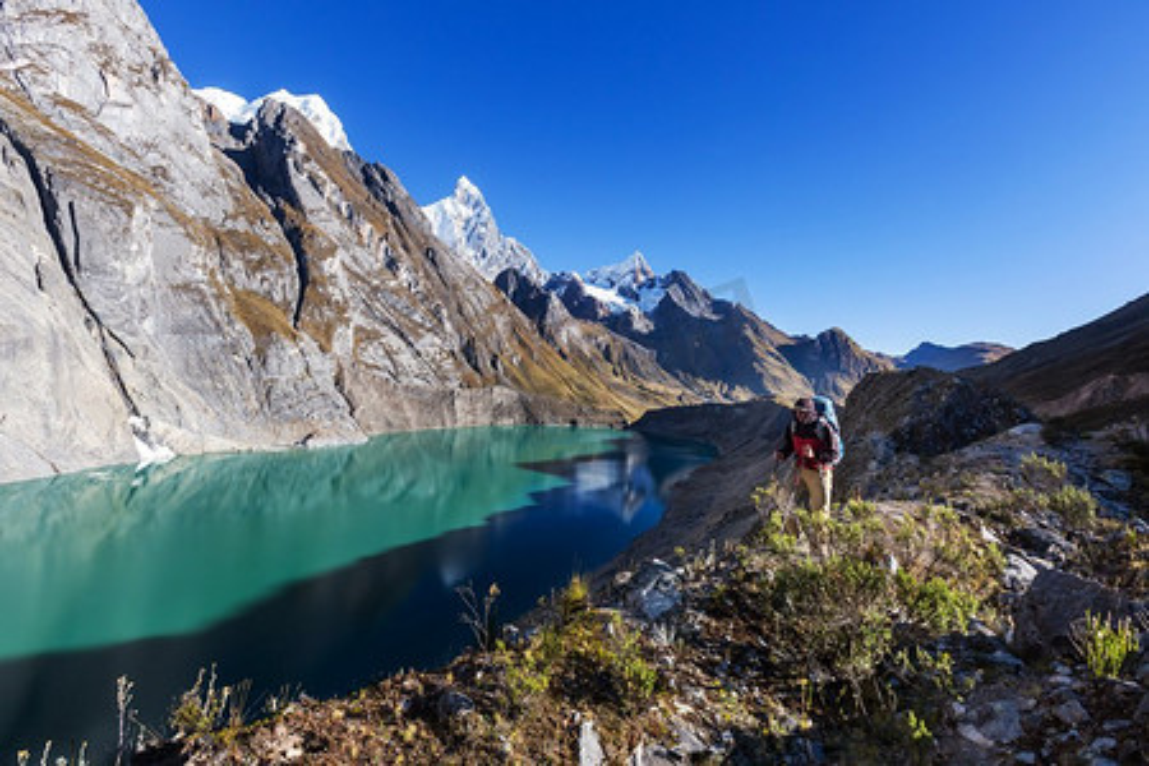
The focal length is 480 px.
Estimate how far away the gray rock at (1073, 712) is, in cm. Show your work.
Edge pixels: (1059, 720), (1083, 707)
Actual size ≈ 20.5 cm
Apparent size = √((1083 − 1059)² + (720 − 707)²) = 27 px
Distance = focal length × actual size ÷ apparent size = 480 × 20.5 ÷ 27 = 364.4 cm
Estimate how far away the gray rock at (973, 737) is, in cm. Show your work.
Edge pixels: (960, 724), (988, 748)
Actual size ≈ 29.5 cm
Apparent size = √((988 − 960)² + (748 − 724)²) = 37 px
Distance = focal length × actual size ÷ apparent size = 480 × 29.5 ÷ 37 = 382.7 cm
